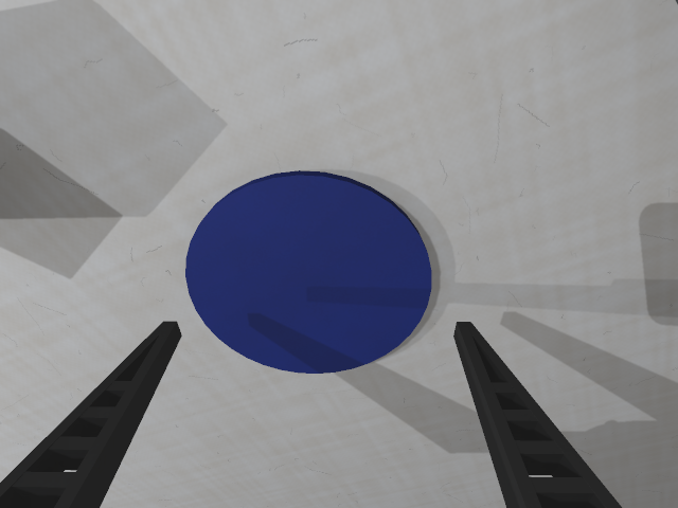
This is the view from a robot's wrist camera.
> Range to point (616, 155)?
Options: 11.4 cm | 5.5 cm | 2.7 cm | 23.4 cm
11.4 cm
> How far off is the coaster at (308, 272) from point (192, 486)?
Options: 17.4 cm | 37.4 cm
17.4 cm
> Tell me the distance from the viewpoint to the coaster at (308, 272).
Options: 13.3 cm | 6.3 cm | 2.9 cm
13.3 cm
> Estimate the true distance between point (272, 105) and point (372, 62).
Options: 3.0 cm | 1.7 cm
3.0 cm
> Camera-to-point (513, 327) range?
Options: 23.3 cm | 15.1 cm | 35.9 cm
15.1 cm
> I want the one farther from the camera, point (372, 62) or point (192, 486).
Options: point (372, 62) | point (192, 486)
point (192, 486)
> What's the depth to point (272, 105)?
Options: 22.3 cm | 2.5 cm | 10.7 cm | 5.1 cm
10.7 cm
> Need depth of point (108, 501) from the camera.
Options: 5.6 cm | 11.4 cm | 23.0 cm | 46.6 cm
23.0 cm
